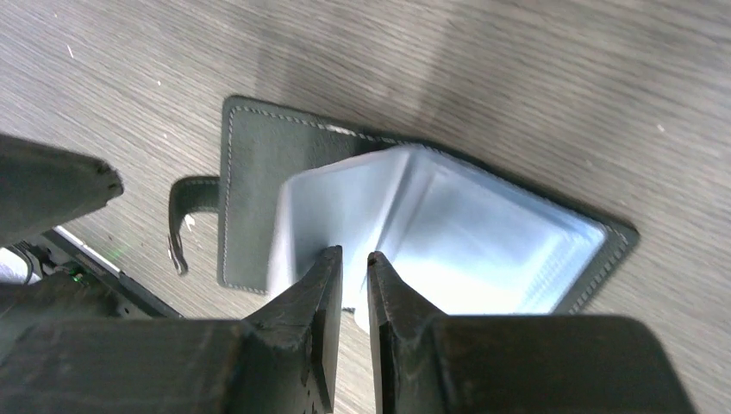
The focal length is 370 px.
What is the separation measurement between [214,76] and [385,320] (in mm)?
158

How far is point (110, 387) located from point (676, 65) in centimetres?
14.6

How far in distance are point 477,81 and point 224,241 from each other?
13.7 cm

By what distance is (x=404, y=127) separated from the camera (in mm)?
150

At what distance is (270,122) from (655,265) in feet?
0.515

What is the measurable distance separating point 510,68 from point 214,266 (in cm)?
21.1

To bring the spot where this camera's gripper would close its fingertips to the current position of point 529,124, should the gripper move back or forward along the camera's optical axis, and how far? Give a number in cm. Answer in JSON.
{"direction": "back", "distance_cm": 2.0}

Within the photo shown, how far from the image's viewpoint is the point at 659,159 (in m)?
0.116

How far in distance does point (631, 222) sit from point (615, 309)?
0.037 metres

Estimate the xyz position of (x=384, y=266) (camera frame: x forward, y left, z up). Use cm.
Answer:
(12.0, -0.7, -1.7)

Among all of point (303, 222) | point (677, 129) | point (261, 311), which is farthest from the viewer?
point (303, 222)

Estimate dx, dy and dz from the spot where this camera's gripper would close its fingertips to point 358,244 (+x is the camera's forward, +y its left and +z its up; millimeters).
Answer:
(10, -2, 4)

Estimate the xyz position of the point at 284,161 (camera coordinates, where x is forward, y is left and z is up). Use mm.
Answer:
(163, 33, 22)

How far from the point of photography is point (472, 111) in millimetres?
136

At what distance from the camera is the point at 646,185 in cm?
12.1

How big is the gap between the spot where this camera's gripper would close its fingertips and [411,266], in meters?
0.027

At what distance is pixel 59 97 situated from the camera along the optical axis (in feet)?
0.816

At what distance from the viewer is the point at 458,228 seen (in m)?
0.144

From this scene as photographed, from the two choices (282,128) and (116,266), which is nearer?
(282,128)

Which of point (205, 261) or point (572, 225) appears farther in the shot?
point (205, 261)

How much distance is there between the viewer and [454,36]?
0.421ft

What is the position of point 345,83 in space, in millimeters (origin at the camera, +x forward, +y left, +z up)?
(153, 6, 53)

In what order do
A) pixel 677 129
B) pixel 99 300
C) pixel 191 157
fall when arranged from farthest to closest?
pixel 99 300
pixel 191 157
pixel 677 129

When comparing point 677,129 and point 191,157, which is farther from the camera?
point 191,157

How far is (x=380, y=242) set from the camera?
0.517 feet

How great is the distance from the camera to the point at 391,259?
159 mm

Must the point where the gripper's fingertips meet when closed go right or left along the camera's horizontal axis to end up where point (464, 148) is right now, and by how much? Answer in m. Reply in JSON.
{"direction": "right", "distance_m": 0.042}
